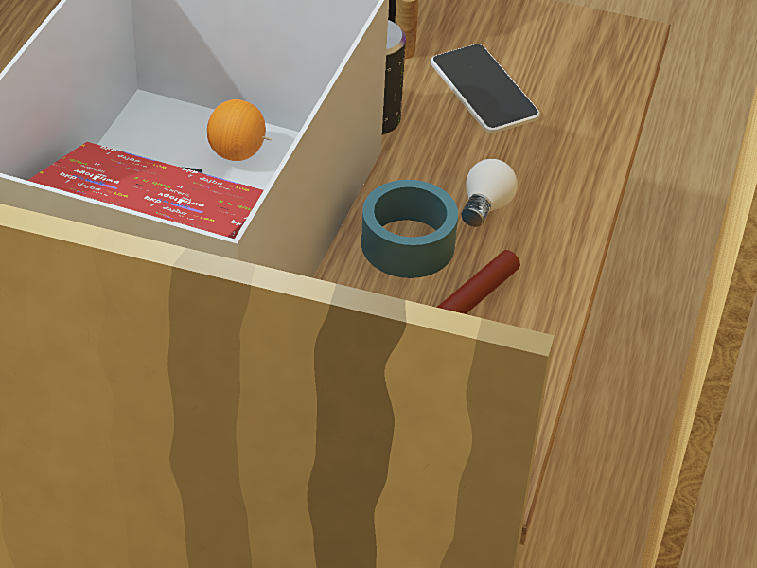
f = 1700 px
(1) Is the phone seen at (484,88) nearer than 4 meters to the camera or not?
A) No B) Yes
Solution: B)
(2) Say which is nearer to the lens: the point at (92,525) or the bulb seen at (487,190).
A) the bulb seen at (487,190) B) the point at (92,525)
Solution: B)
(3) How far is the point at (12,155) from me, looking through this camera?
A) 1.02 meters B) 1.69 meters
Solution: B)
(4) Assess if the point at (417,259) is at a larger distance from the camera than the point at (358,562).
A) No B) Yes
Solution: B)
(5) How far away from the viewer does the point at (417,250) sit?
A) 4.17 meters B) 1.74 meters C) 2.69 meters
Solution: B)
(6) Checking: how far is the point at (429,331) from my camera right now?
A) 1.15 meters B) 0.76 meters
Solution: A)
